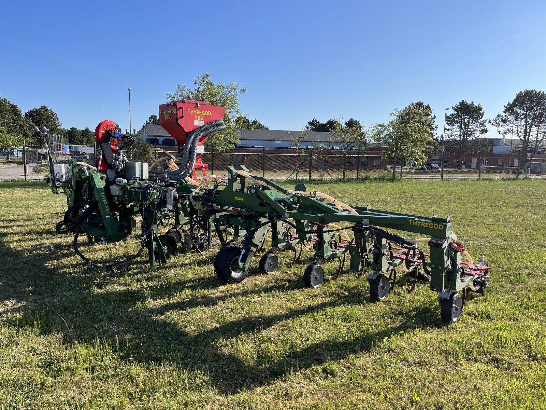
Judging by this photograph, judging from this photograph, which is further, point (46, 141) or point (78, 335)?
point (46, 141)

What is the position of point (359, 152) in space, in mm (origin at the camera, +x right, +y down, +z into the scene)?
(5723, -3488, 24734)

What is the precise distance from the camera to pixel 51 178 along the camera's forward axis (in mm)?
7312

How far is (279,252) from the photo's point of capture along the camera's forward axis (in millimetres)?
6406

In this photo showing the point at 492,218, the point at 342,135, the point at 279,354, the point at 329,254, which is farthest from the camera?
the point at 342,135

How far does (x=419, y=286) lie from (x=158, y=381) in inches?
137

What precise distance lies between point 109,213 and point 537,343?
5.33 metres

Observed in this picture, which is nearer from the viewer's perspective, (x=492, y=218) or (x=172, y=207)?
(x=172, y=207)

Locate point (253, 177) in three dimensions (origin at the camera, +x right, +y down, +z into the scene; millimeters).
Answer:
(-263, -357, 4926)

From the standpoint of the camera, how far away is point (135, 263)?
5.73 meters

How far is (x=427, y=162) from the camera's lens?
66125 mm

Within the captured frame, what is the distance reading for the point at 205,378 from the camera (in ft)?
9.46

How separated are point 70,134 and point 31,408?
80.3 metres

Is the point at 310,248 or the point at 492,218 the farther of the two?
the point at 492,218

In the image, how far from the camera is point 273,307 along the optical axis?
4.23m

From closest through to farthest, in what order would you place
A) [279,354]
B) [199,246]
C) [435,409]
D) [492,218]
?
[435,409] → [279,354] → [199,246] → [492,218]

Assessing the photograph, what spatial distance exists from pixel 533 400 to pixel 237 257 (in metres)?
3.33

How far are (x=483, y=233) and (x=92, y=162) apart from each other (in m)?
16.2

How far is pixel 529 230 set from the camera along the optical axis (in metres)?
8.16

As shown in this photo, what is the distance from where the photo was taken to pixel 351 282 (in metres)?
5.02

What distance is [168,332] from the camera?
3.62 metres

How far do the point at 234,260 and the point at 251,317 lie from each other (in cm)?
110

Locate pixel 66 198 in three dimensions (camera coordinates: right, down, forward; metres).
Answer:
(-7.38, -0.24, 13.33)
